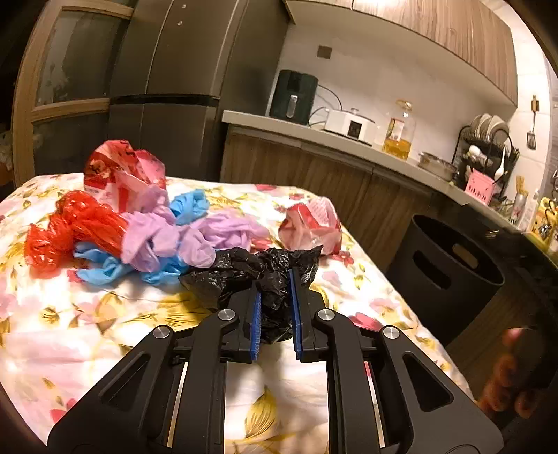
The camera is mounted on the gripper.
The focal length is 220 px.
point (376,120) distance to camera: 110.8cm
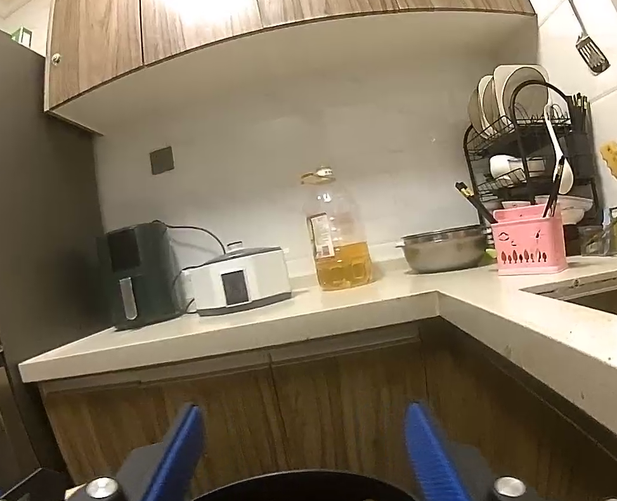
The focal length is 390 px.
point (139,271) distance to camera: 107.1cm
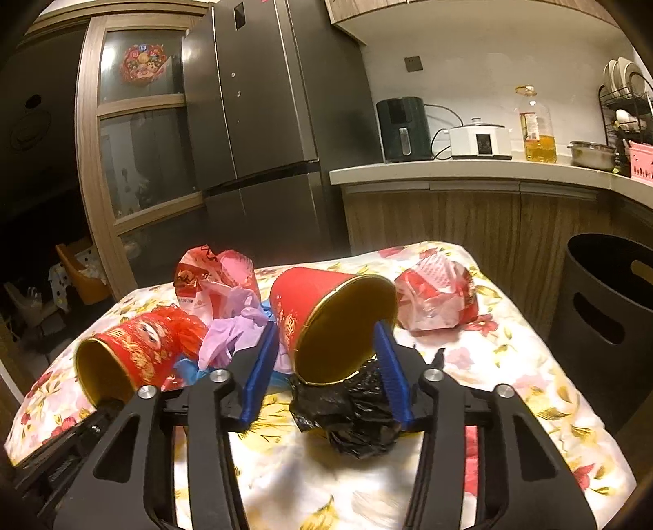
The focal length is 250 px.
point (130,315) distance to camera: 36.0cm
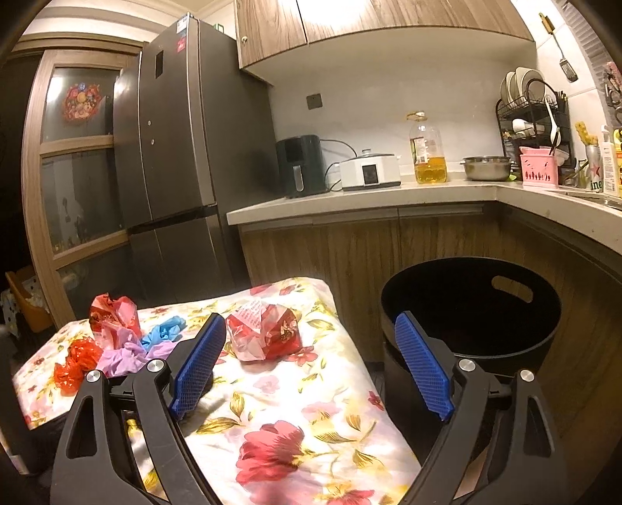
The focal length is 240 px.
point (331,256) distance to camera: 83.8cm
